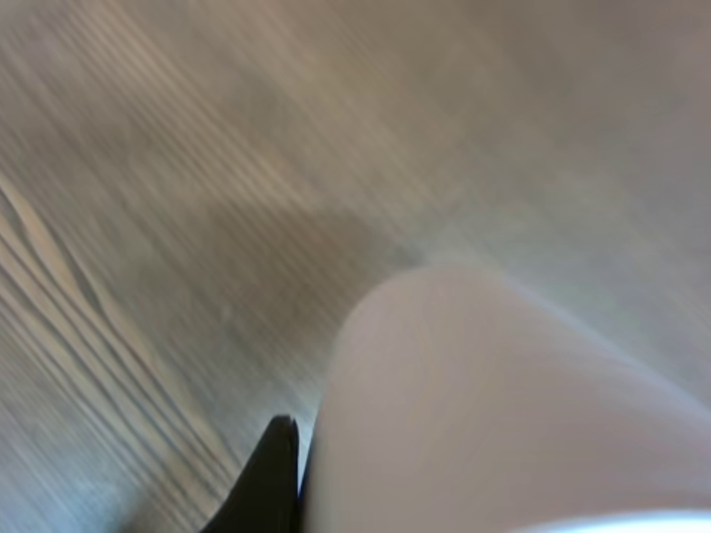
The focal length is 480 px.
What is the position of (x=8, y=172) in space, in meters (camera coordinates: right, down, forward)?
(-0.160, -0.043, 0.207)

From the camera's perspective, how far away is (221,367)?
214 mm

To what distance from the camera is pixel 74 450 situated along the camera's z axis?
0.663 feet

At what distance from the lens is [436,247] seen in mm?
232

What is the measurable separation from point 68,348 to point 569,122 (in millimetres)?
261

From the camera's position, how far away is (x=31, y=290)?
0.671 feet

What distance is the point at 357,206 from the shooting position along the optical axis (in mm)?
228

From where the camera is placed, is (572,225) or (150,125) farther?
(572,225)

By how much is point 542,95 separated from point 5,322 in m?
0.276

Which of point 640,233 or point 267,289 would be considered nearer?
point 267,289

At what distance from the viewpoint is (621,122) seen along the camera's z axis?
250 mm

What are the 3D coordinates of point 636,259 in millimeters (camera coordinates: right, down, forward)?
(136, -3, 245)

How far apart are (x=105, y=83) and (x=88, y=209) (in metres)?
0.060

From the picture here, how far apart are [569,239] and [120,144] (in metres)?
0.218

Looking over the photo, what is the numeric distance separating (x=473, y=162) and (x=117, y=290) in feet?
0.583

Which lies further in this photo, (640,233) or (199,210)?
(640,233)

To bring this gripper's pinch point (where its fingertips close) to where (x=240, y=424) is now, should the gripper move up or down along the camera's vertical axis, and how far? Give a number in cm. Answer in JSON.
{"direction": "down", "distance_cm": 3.7}

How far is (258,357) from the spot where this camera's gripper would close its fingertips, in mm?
127

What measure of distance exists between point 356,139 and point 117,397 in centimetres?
16.2

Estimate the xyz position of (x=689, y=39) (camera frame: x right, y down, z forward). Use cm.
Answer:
(16.9, -11.6, 25.8)

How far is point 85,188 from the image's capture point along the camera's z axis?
211mm

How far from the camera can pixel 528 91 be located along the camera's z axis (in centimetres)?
24.4

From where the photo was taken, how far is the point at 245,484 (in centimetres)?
6.6

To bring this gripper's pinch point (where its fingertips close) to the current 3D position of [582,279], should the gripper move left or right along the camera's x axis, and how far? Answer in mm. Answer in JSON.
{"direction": "right", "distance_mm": 118}

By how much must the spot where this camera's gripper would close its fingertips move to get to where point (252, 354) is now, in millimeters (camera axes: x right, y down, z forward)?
(-38, 6, 122)
